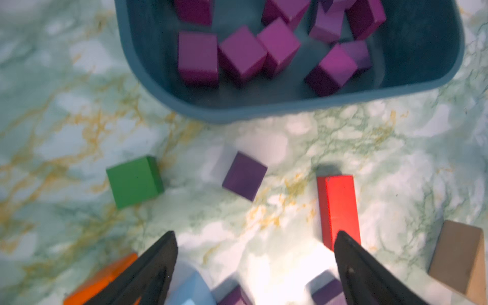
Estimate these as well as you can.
1. From the wrist cam's point of view, where is the blue-grey plastic bin at [203, 115] relative to the gripper's aim, horizontally and vertically? Tell me briefly.
Approximately 2.6 cm left and 5.9 cm up.
2. What's the offset between my fingertips and the green wooden cube at [134, 182], per axis of my own frame? Tell me briefly.
8.9 cm left, 0.6 cm up and 4.0 cm forward, gripper frame.
3. What's the fingertip-to-target distance if the target is the dark purple wooden cube at [244, 176]? Tell me briefly.
Around 5.4 cm, I'd say.
